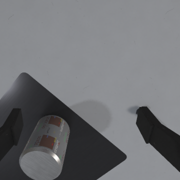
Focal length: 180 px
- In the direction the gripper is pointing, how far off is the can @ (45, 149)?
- 3.4 in ahead.
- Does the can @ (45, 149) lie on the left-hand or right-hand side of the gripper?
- Going by the photo, left.
